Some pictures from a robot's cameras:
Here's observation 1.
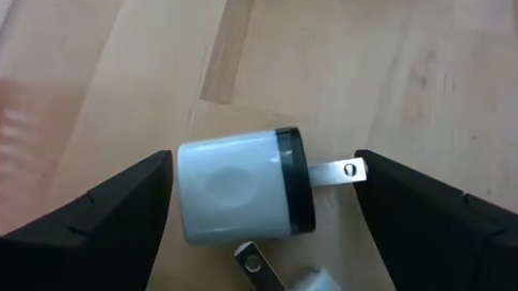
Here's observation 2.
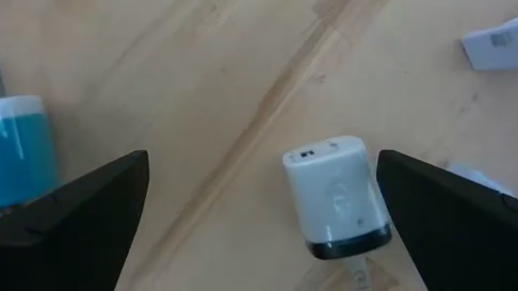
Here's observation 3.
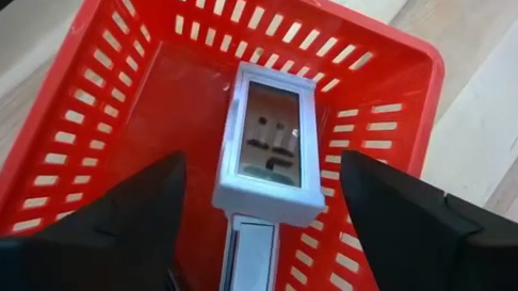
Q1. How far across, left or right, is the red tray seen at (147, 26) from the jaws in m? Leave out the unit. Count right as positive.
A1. -0.045

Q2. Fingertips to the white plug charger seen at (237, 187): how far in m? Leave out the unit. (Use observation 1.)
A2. 0.023

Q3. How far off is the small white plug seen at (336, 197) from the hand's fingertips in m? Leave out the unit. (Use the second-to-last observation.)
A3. 0.026

